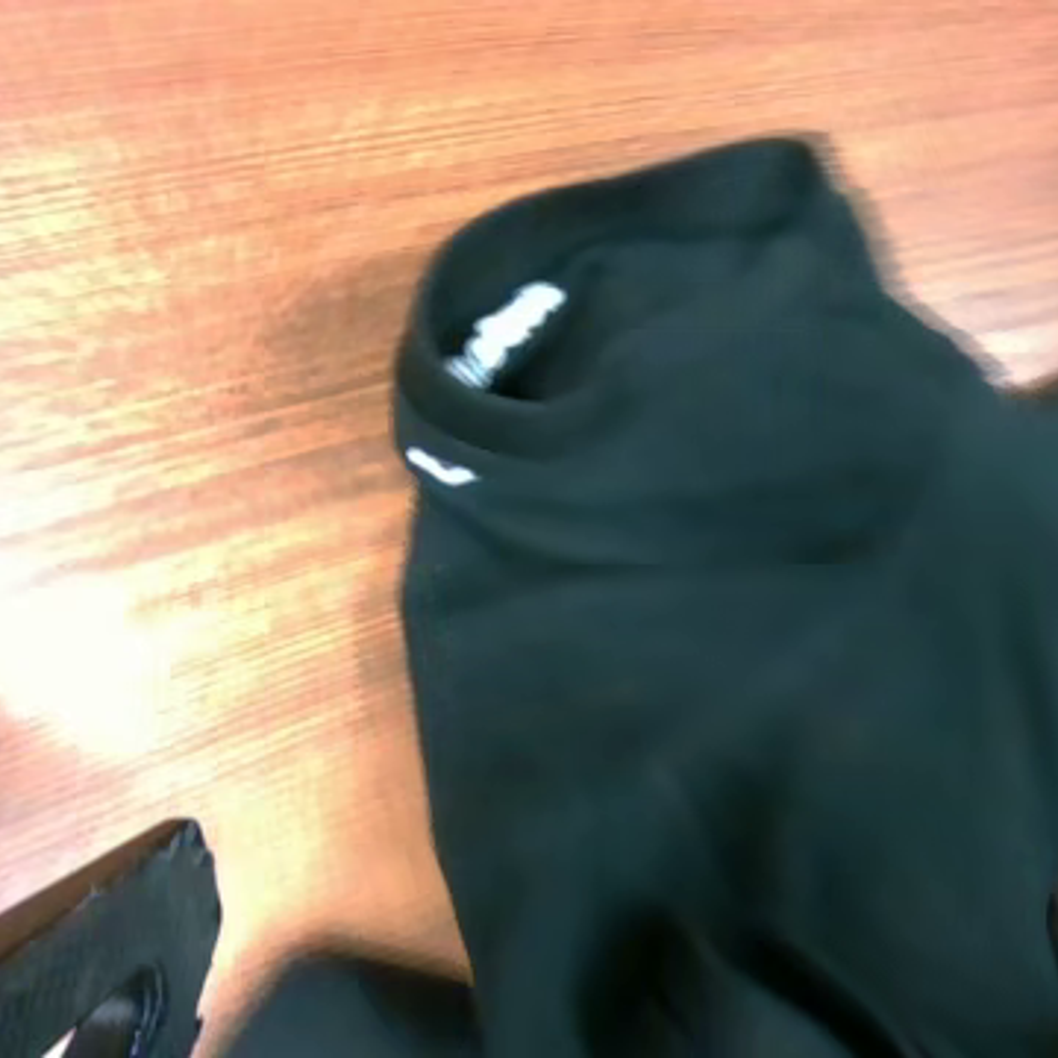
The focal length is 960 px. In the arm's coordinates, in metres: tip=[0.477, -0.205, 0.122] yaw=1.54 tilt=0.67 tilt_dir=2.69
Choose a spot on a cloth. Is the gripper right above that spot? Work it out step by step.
Cloth: pixel (859, 615)
Spot straight below the gripper: (460, 760)
Offset right in the image ≈ 0.104 m
Offset up in the image ≈ 0.036 m
Image right, in the arm's axes = (cos(yaw), sin(yaw)) = (cos(1.54), sin(1.54)) = (0.031, 1.000)
Image up, in the arm's axes = (-sin(yaw), cos(yaw)) = (-1.000, 0.031)
Move = offset right · image right + offset up · image up = 0.104 · (0.031, 1.000) + 0.036 · (-1.000, 0.031) = (-0.033, 0.105) m
New position = tip + move = (0.477, -0.205) + (-0.033, 0.105) = (0.444, -0.100) m
Distance to move = √((-0.033)² + 0.105²) = 0.110 m
Lined up (within 0.02 m)? 0.110 ≥ 0.02, so no
